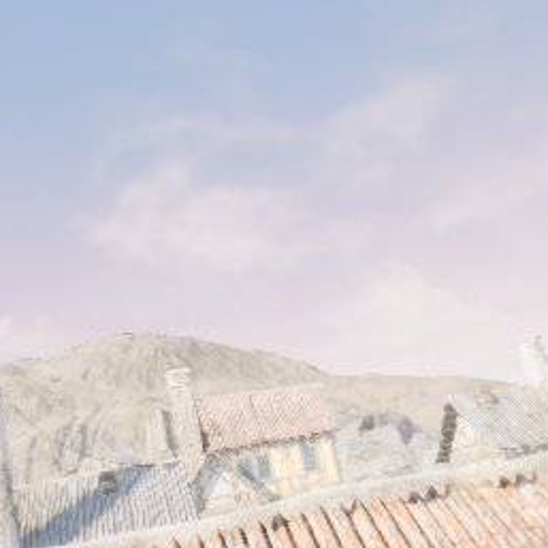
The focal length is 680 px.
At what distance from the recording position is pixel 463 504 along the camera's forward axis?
603cm

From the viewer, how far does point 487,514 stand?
5.94 m

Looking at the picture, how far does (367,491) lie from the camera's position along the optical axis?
6.12m

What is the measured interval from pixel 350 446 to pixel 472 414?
149ft

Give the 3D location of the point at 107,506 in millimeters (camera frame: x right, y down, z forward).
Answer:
(-5813, 8384, 23073)

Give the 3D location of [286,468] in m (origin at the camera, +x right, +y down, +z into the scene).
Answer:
(0.63, 10.41, 34.31)

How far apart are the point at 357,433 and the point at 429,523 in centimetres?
7317

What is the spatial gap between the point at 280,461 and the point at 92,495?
42.2 feet

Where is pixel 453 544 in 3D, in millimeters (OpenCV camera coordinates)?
(1507, 2352, 5579)

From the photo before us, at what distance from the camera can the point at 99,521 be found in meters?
22.3

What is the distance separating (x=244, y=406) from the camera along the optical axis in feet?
120

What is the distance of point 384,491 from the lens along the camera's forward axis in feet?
20.2

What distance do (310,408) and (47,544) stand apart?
1822cm

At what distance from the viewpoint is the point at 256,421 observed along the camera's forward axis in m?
35.4

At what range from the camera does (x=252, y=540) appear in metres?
5.66

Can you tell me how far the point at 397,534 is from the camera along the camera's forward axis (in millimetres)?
5670

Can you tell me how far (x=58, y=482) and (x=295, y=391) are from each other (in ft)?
53.8
